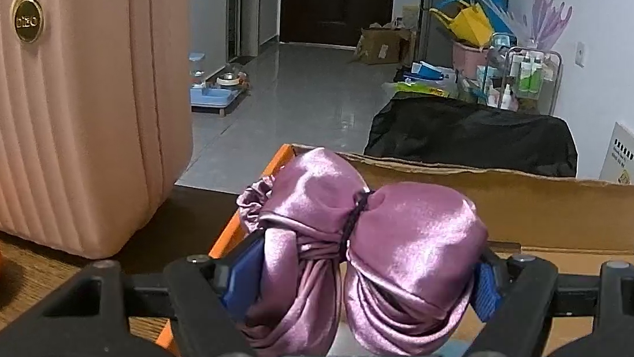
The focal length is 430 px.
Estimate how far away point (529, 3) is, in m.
2.136
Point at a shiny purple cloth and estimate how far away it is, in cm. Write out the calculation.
Position in the image: (418, 239)
Edge pixels: (264, 257), (482, 249)
Size in the image = √((482 - 264)² + (257 - 249)²) = 218 px
True size ≈ 6.6 cm
Depth = focal length × true size / size in the image = 430 × 6.6 / 218 = 13.0 cm
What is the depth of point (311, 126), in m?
2.494
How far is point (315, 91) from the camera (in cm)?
307.5
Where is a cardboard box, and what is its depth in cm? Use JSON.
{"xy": [575, 224], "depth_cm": 31.4}
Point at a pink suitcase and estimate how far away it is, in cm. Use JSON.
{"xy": [48, 114], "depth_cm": 20.2}
